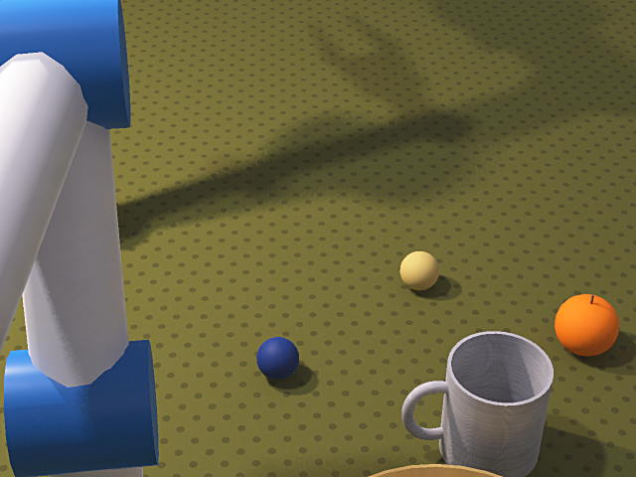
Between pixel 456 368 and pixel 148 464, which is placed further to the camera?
pixel 456 368

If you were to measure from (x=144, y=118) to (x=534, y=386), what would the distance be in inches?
25.80

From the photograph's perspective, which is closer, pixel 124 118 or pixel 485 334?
pixel 124 118

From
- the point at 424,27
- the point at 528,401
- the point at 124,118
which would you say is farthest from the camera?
the point at 424,27

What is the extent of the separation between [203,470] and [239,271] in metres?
0.266

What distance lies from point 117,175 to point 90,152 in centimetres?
61.2

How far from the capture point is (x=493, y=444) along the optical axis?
0.933m

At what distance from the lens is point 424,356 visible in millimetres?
1086

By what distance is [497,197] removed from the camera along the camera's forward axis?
1.290m

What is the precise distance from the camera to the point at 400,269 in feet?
3.777

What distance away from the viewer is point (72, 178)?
0.709 m

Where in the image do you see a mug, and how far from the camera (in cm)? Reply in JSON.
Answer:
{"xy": [482, 421], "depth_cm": 92.0}

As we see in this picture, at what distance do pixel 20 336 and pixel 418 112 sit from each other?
1.925ft

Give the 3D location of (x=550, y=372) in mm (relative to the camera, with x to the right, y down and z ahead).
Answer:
(191, 110, 933)

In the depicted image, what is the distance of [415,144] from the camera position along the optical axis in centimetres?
137.4

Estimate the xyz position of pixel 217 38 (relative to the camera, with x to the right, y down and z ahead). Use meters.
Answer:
(-0.140, -0.279, 1.581)

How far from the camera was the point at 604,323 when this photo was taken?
1.054 meters

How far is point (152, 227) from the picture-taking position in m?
1.242
